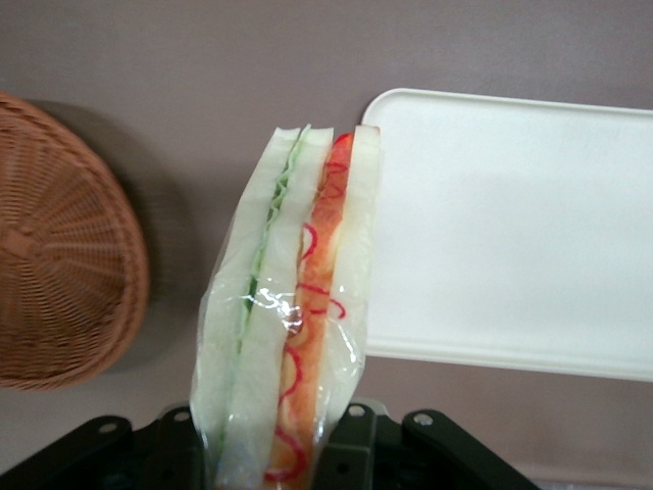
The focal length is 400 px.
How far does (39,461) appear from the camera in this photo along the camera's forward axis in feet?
0.307

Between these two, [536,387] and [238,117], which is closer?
[238,117]

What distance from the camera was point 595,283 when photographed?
398mm

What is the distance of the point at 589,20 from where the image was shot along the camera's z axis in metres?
0.330

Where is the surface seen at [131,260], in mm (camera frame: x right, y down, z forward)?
(-175, 9, 349)

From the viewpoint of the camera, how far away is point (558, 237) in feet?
1.263

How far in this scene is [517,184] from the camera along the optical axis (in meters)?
0.371

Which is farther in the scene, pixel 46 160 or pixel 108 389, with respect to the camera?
pixel 108 389

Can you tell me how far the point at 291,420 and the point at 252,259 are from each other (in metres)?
0.053

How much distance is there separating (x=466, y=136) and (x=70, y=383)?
17.87 inches

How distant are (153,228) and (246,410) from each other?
33.3 cm

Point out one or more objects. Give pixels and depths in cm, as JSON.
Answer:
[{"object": "plastic-wrapped sandwich", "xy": [291, 326], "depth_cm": 12.6}]

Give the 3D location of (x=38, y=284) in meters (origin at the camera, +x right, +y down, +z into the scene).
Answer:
(-0.303, 0.035, 0.409)

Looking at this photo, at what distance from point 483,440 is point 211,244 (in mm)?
387

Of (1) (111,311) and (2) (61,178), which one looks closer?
(2) (61,178)

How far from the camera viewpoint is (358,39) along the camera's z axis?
13.48 inches

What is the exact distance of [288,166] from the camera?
6.75 inches

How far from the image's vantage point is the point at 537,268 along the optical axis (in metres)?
0.396
